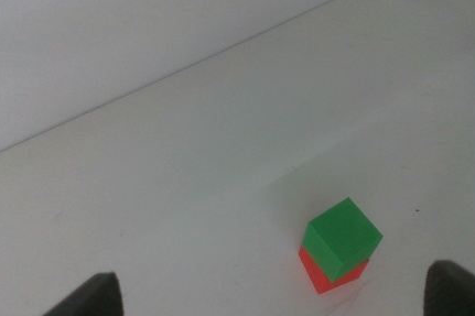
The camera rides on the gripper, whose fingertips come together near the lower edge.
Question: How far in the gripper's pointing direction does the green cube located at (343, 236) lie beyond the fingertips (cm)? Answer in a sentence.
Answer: To be level with the green cube located at (343, 236), the gripper must still advance 31 centimeters.

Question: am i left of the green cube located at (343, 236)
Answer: Yes

